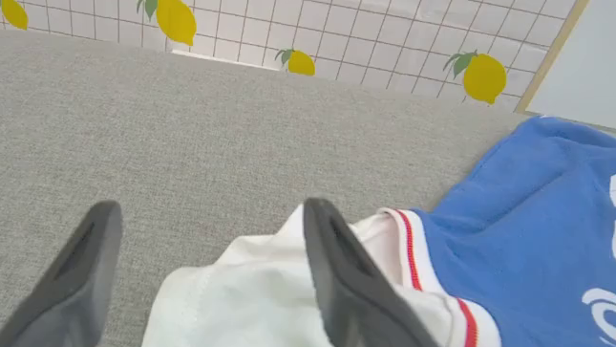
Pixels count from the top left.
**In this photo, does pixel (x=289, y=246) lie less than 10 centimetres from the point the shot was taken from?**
no

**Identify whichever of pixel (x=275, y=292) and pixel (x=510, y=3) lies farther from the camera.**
pixel (x=510, y=3)

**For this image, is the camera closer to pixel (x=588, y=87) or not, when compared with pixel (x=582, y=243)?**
no

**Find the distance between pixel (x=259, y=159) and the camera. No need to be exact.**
28 centimetres

